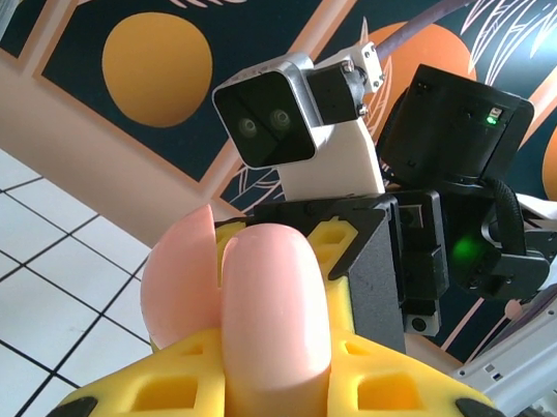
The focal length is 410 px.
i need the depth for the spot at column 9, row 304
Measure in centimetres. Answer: Close to 38.6 cm.
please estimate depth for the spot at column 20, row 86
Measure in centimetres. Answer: Close to 65.0 cm.
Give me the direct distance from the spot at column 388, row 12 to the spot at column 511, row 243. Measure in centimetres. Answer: Best guess: 48.6 cm.
